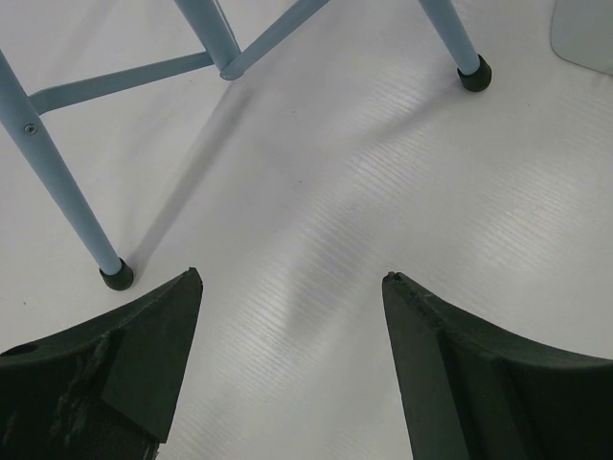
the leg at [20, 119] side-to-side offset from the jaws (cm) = left 11.0
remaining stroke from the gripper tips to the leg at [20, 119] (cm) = 5.0
